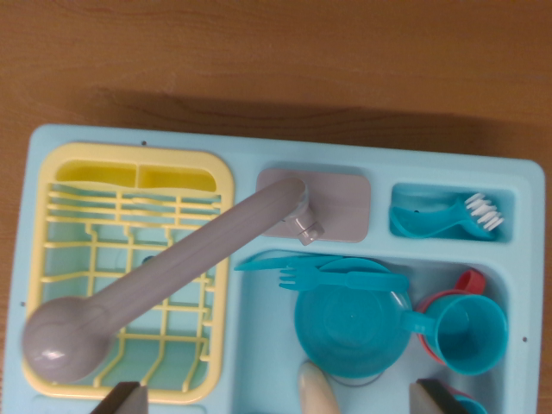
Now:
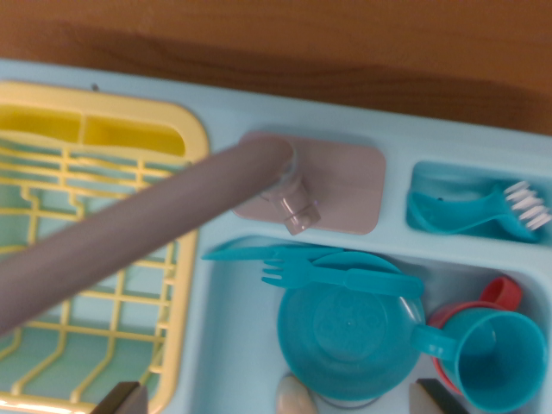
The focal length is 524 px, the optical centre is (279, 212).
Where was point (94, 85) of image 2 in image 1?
[143, 142]
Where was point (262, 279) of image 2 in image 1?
[280, 284]
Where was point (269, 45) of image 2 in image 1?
[271, 95]
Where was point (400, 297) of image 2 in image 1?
[391, 292]
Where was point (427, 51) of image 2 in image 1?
[398, 92]
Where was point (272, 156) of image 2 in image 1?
[293, 191]
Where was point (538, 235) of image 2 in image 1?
[494, 234]
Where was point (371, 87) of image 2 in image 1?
[355, 124]
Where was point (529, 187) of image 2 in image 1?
[484, 197]
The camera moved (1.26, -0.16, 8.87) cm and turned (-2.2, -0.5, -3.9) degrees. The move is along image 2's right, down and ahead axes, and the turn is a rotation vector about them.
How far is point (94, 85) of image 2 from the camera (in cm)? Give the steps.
Match in image 1: (143, 142)
Lens distortion: small
Without the rotation = (143, 142) rotated by (2.2, 0.5, 3.9) degrees = (153, 113)
Shift in x = 153 − 94 = 59 px
Pixels from centre = 153 − 279 = -126 px
Depth = (focal length × move right − pixels from centre × move ahead) / shift = (524 × 1.26 − (-126) × 8.87) / 59 = (660.24 − (-1117.62)) / 59 = 1777.86 / 59 = 30.1 cm
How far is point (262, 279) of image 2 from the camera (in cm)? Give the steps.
Match in image 1: (280, 284)
Lens distortion: small
Without the rotation = (280, 284) rotated by (2.2, 0.5, 3.9) degrees = (280, 264)
Shift in x = 280 − 262 = 18 px
Pixels from centre = 280 − 279 = 1 px
Depth = (focal length × move right − pixels from centre × move ahead) / shift = (524 × 1.26 − 1 × 8.87) / 18 = (660.24 − 8.87) / 18 = 651.37 / 18 = 36.2 cm
